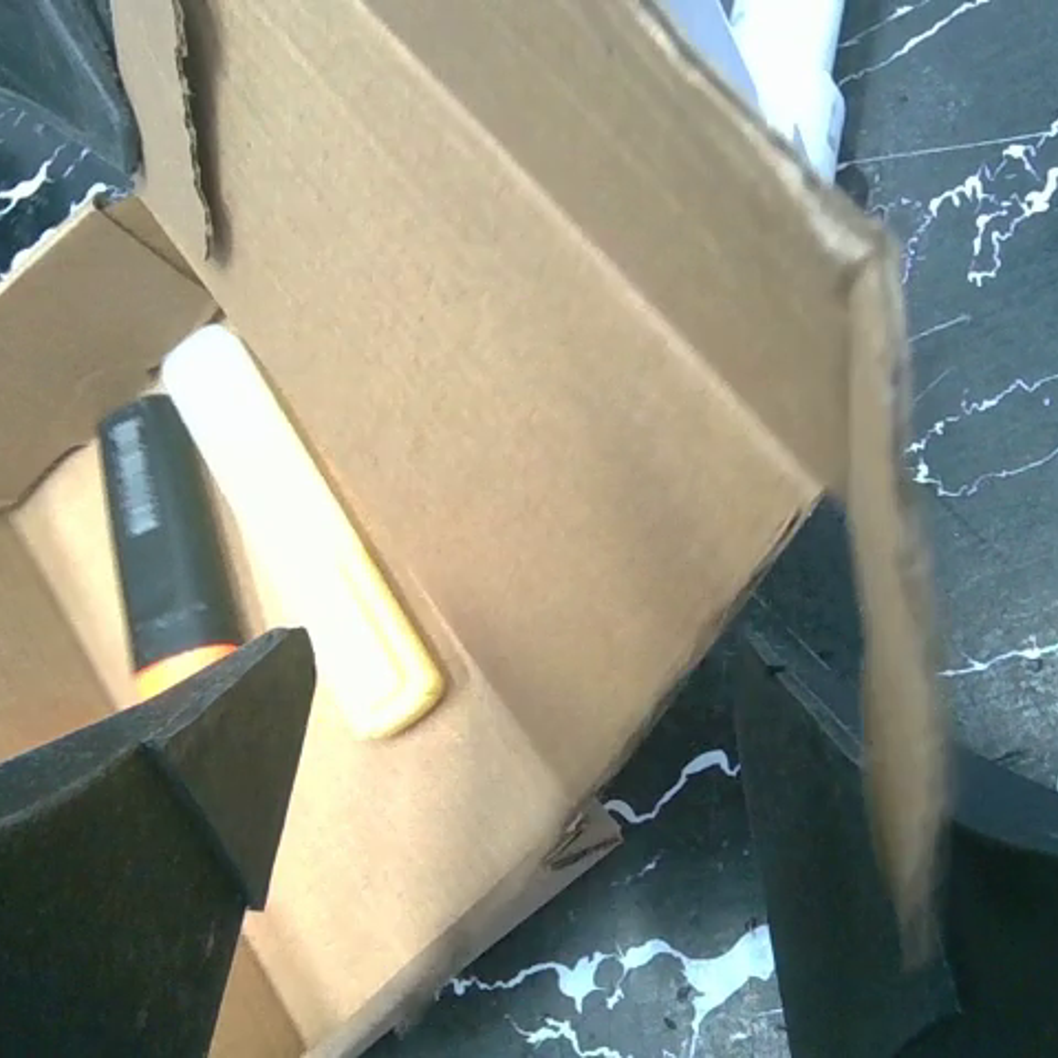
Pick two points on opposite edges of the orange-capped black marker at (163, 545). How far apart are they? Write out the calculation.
Physical span ≈ 2.7 cm
Edges: (116, 553), (218, 536)
Span in pixels = √((218 - 116)² + (553 - 536)²) = 103 px
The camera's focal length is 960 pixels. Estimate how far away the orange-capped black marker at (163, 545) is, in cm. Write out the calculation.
Distance = focal length × physical span / span in pixels = 960 × 2.7 / 103 = 25.2 cm
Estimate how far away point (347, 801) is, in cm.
23.2
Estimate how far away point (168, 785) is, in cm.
9.5
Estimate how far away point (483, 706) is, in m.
0.222
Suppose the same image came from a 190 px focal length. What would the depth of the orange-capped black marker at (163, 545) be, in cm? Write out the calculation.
Distance = focal length × physical span / span in pixels = 190 × 2.7 / 103 = 5.0 cm
